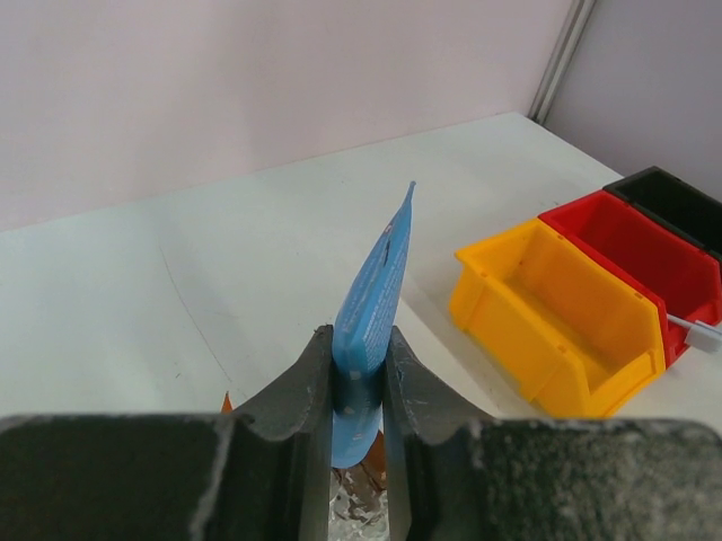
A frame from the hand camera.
Prompt: How far is the surface at (53, 355) from where the picture was taken?
Response: Maybe 36.2 cm.

Prompt: Which is the far one, the surface at (643, 358) or the surface at (28, 201)?
Response: That would be the surface at (28, 201).

Prompt: I'm wondering how far the surface at (53, 355) is from the surface at (155, 219).
Response: Close to 18.5 cm.

Prompt: Work out how far the surface at (542, 386) is from the camera's viewpoint.
Response: Estimated at 36.4 cm.

